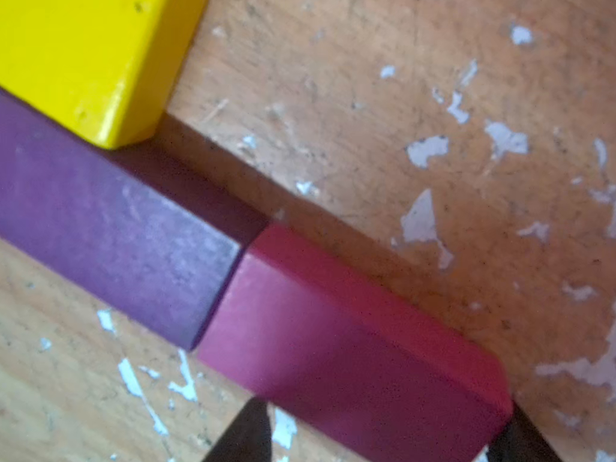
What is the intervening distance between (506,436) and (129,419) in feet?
0.331

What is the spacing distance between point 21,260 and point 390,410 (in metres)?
0.099

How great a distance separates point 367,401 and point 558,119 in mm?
66

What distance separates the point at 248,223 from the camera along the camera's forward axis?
88 mm

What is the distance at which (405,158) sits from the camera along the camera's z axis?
0.274 feet

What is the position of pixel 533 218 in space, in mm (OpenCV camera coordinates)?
(49, -2, 80)

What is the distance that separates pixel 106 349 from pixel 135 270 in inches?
1.69

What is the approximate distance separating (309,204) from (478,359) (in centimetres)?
4.9

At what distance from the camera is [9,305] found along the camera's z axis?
126mm

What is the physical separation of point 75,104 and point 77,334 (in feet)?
0.213

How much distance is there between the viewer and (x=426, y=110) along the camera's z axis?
79mm

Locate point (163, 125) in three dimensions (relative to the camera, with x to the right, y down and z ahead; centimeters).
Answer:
(-3.1, -2.2, 9.5)

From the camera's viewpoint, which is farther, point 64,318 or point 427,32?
point 64,318

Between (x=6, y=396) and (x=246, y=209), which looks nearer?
(x=246, y=209)

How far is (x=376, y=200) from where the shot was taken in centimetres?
8.8

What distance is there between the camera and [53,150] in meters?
0.087

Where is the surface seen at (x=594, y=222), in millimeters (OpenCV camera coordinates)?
(61, -1, 77)

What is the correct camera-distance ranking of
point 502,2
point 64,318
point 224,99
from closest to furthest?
1. point 502,2
2. point 224,99
3. point 64,318

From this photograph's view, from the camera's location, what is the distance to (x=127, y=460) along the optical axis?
0.134 m

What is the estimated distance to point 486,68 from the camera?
73 mm

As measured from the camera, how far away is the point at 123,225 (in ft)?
0.287

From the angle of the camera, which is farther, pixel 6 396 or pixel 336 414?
pixel 6 396

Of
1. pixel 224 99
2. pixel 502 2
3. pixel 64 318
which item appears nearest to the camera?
pixel 502 2
